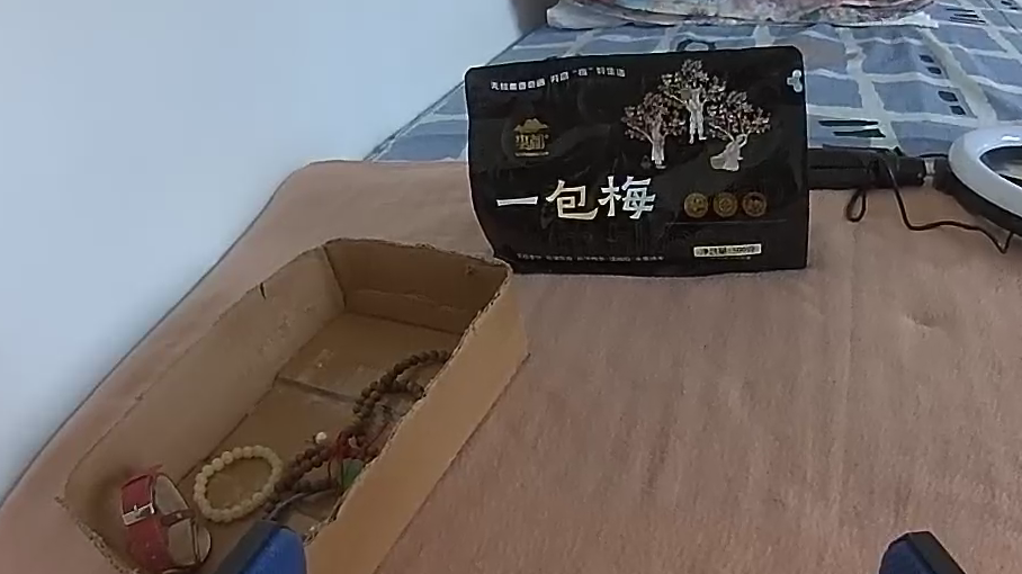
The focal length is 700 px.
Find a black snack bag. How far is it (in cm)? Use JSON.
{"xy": [638, 161], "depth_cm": 46.5}
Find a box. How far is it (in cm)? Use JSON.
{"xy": [276, 375], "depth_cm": 43.7}
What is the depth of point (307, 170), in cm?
68.9
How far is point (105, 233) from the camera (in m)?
0.479
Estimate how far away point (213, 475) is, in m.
0.369
